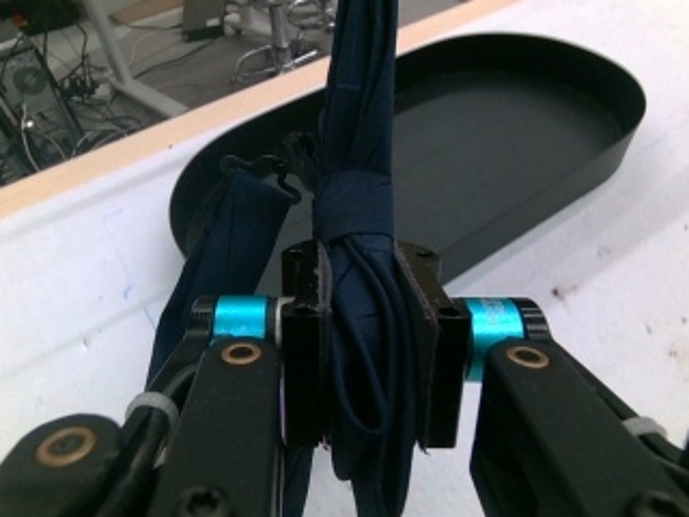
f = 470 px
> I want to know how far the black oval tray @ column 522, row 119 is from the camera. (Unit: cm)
Maybe 32.9 cm.
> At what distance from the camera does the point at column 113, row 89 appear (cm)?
I'd estimate 170.6 cm.
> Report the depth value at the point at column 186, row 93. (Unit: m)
Estimated at 1.709 m.
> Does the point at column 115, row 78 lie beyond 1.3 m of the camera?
Yes
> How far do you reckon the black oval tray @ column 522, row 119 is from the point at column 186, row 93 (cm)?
Around 163.9 cm.
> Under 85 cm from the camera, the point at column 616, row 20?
Yes
